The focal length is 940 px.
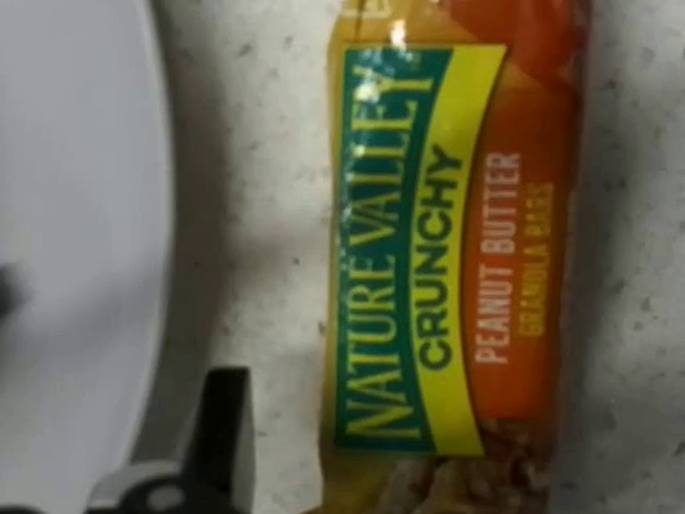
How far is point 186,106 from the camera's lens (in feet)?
0.556

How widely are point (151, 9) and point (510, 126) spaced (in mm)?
67

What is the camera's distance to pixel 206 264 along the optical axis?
176 millimetres

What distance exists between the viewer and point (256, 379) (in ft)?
0.591

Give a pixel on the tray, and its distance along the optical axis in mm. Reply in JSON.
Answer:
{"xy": [36, 74], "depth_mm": 163}

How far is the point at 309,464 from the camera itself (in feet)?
0.603

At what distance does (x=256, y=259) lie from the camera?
0.176 meters

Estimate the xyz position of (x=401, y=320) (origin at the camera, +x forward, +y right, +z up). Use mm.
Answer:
(153, 9, -10)

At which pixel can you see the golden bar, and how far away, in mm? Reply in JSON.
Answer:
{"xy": [457, 227], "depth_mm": 150}

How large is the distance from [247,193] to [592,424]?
3.17 inches

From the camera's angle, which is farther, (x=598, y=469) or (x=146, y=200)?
(x=598, y=469)

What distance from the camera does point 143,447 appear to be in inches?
7.18

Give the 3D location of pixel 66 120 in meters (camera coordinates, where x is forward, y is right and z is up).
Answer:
(0.163, -0.048, 0.024)

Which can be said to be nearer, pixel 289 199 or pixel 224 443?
pixel 224 443

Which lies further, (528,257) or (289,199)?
(289,199)

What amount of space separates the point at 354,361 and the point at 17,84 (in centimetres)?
7.6

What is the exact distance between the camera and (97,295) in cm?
17.0

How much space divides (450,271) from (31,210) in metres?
0.076

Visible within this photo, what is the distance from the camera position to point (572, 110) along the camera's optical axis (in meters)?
0.147
